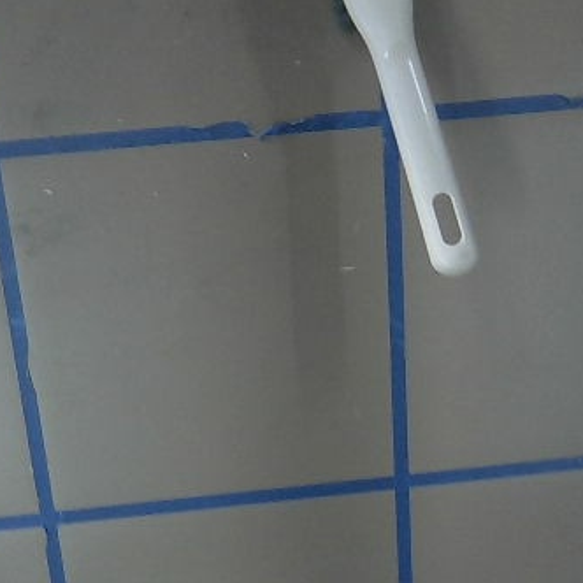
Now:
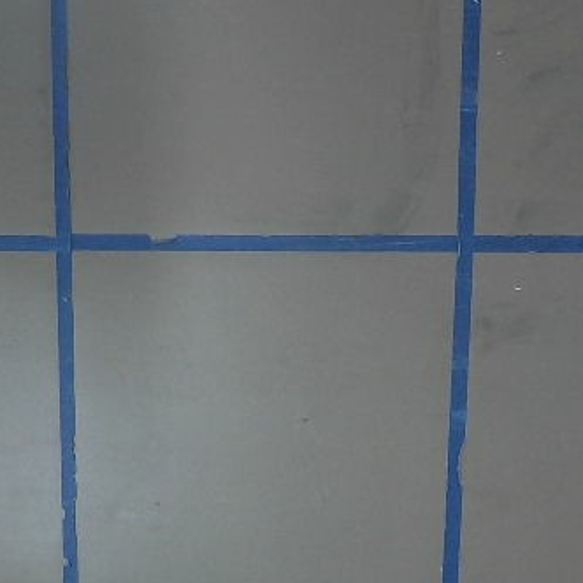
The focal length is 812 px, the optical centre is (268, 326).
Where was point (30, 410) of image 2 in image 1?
out of view
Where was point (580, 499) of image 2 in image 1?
[146, 387]
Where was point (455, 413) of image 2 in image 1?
[13, 320]
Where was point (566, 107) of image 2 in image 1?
[61, 2]
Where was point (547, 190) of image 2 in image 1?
[58, 89]
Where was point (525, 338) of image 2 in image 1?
[66, 239]
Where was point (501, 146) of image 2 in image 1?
[4, 47]
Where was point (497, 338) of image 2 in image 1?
[39, 242]
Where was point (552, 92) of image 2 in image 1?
out of view
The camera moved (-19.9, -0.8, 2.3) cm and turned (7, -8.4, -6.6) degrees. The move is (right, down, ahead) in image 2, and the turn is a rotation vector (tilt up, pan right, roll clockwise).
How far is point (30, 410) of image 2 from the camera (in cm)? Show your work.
Same point in image 1: out of view, so can't triangulate
Depth by eye ≈ 52.2 cm
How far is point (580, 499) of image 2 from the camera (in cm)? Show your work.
Same point in image 1: (146, 387)
Lens distortion: small
Without the rotation = (146, 387) rotated by (-7, 8.4, 6.6) degrees = (253, 479)
Disparity in x = 253 − 580 = -327 px
Pixels from centre = 253 − 268 = -15 px
Depth = (focal length × move right − pixels from centre × move ahead) / disparity = (812 × (-19.9) − (-15) × 2.3) / (-327) = (-16158.8 − (-34.5)) / (-327) = -16124.3 / (-327) = 49.3 cm
